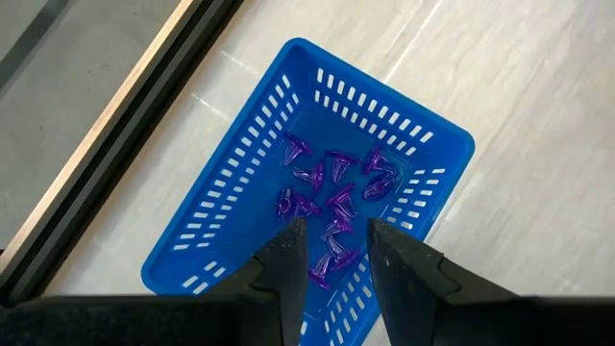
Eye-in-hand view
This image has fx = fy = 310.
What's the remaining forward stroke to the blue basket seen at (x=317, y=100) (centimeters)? Around 11.7 centimeters
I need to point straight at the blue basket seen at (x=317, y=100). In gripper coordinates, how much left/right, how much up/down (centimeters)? Left by 0.6 centimeters; up by 3.2 centimeters
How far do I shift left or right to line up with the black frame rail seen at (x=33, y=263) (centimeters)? Left by 19.9 centimeters
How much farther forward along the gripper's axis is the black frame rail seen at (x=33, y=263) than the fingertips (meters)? Around 0.080 meters
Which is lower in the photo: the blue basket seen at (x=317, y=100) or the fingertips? The fingertips
